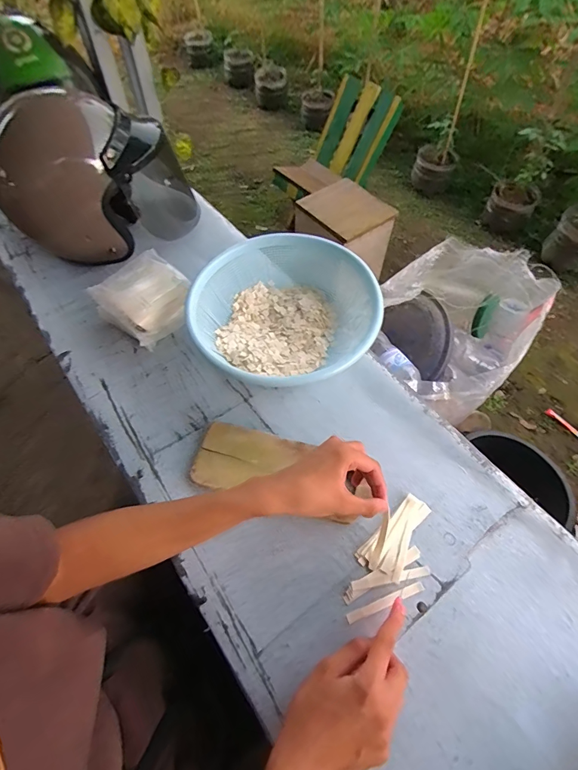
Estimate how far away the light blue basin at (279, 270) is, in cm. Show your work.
Opposite edges: (185, 311), (383, 311)
Actual size: about 31.6 cm
Size in pixels = 383 - 185 = 198 px
Focal length: about 390 px
Distance = focal length * actual size / size in pixels = 390 * 31.6 / 198 = 62.2 cm
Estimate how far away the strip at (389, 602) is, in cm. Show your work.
Opposite edges: (346, 620), (422, 585)
Actual size: about 9.5 cm
Size in pixels = sqrt((422 - 346)^2 + (620 - 585)^2) = 84 px
Distance = focal length * actual size / size in pixels = 390 * 9.5 / 84 = 44.1 cm
